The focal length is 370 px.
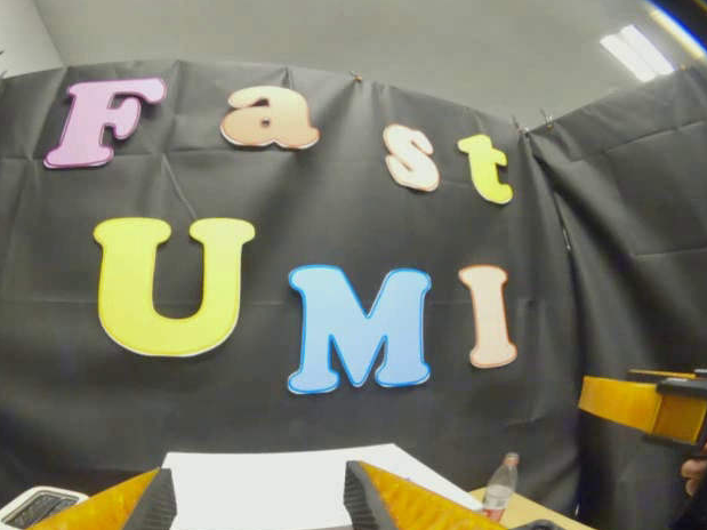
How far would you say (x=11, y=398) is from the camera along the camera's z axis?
444 millimetres

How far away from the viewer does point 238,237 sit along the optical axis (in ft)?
2.504

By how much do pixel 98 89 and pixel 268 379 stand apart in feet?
3.205

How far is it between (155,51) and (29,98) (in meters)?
1.627

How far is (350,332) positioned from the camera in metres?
0.816

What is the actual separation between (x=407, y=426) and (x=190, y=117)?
102.9 centimetres

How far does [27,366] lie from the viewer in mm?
484

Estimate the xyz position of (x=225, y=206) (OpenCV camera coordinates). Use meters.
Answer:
(-0.279, -0.156, 0.776)

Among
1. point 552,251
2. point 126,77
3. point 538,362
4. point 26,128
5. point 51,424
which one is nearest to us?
point 51,424

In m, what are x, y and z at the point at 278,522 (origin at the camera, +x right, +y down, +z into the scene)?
(-0.063, 0.327, 0.310)

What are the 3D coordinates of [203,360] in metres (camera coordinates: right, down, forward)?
(-0.298, 0.219, 0.670)

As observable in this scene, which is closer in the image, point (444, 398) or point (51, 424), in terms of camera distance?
point (51, 424)

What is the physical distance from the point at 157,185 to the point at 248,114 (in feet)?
1.057

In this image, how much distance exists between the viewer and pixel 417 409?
0.827m

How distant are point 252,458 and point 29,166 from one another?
0.902 m

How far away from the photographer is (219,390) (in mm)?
667

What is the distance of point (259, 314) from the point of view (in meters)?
0.748

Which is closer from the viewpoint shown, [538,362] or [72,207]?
[72,207]

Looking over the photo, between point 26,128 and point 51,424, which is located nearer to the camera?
point 51,424

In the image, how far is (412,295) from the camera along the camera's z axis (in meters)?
0.898

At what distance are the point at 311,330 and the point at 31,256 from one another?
65.7cm

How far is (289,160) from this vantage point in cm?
86.1

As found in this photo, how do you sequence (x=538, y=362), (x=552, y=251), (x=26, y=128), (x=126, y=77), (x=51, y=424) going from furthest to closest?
(x=552, y=251), (x=538, y=362), (x=126, y=77), (x=26, y=128), (x=51, y=424)
